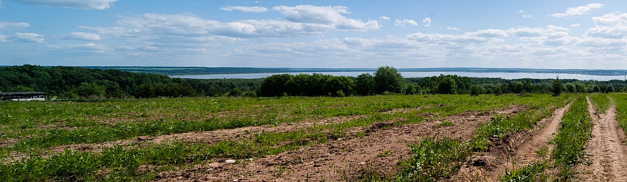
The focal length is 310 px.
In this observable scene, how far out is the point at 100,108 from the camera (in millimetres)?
17438

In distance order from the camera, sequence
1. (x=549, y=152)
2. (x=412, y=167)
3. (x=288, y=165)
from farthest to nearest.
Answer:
(x=549, y=152) → (x=288, y=165) → (x=412, y=167)

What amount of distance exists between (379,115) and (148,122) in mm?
9848

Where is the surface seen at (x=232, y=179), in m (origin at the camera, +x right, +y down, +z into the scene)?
(-1.50, 1.65, 5.80)

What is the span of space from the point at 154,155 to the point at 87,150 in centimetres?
224

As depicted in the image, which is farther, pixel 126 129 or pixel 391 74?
pixel 391 74

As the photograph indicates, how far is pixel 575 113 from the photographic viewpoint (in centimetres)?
1620

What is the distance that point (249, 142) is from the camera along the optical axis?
349 inches

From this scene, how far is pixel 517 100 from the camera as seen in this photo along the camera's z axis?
25859 millimetres

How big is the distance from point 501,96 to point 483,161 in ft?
101

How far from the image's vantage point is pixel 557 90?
1854 inches

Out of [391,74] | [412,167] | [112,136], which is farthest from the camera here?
[391,74]

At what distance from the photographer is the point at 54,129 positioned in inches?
419

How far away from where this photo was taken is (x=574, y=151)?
7.54 meters

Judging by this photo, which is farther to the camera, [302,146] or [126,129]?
[126,129]

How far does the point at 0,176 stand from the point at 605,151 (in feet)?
44.4

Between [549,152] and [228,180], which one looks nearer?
[228,180]

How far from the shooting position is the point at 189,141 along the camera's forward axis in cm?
895

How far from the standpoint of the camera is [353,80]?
7381cm

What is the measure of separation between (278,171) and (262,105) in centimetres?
1471

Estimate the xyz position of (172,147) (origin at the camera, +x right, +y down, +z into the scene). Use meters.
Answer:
(-3.51, 1.41, 7.78)

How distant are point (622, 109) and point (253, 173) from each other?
2552 centimetres

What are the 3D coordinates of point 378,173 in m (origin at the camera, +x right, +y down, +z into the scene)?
(1.24, 1.57, 5.94)
